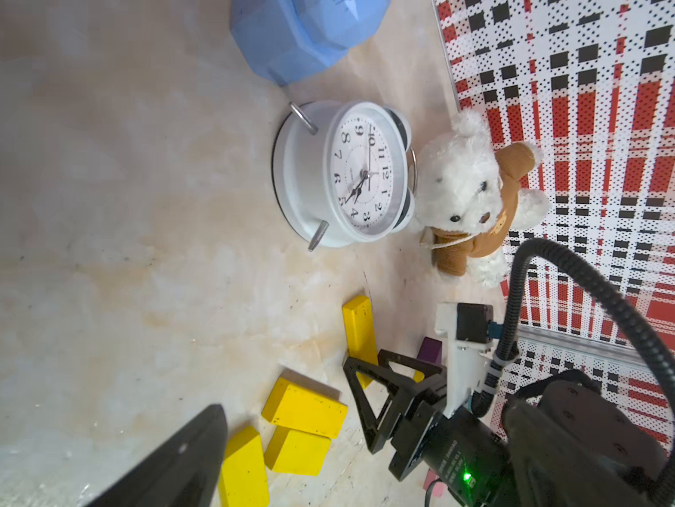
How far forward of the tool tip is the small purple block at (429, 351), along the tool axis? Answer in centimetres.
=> 25.8
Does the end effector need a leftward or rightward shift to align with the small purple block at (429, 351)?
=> right
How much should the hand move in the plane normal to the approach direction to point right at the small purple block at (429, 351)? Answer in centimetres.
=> right by 9.3, then down by 22.1
